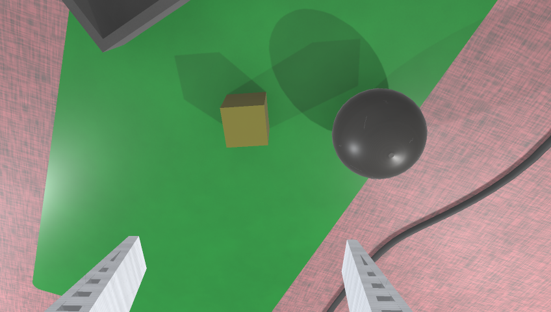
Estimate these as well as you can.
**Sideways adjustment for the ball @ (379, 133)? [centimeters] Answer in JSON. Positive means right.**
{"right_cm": 7.9}

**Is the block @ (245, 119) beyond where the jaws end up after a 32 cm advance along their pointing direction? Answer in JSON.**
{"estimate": false}

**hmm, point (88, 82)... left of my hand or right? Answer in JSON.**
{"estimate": "left"}

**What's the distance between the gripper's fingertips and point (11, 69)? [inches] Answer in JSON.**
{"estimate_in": 10.2}

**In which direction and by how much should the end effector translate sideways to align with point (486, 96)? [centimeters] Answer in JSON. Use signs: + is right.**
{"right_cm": 18.2}

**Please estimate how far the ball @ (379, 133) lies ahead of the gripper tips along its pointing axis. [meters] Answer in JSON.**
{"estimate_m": 0.098}

